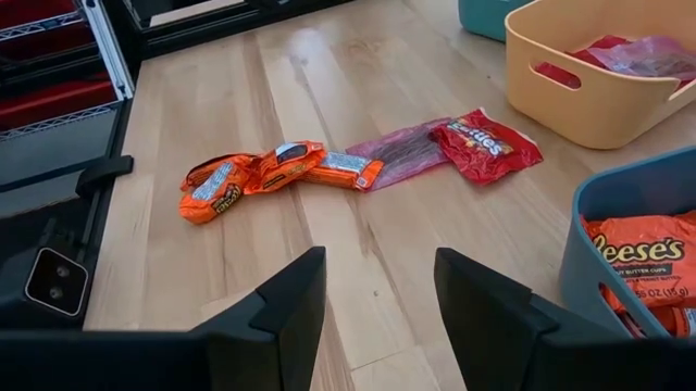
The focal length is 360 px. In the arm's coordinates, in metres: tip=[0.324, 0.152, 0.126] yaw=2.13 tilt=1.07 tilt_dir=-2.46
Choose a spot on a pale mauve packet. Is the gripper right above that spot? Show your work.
Pale mauve packet: at (398, 155)
Where the gripper would land: (416, 372)
Offset right in the image ≈ 0.006 m (measured parallel to the ground, though from here the point appears left of the landing spot)
Offset up in the image ≈ 0.184 m
Image right, in the arm's axes = (cos(yaw), sin(yaw)) = (cos(2.13), sin(2.13)) = (-0.531, 0.848)
Image up, in the arm's axes = (-sin(yaw), cos(yaw)) = (-0.848, -0.531)
Move = offset right · image right + offset up · image up = 0.006 · (-0.531, 0.848) + 0.184 · (-0.848, -0.531) = (-0.159, -0.093) m
Goal = tip + move = (0.324, 0.152) + (-0.159, -0.093) = (0.165, 0.059) m
Distance to move = √((-0.159)² + (-0.093)²) = 0.184 m
Lined up (within 0.02 m)? 0.184 ≥ 0.02, so no
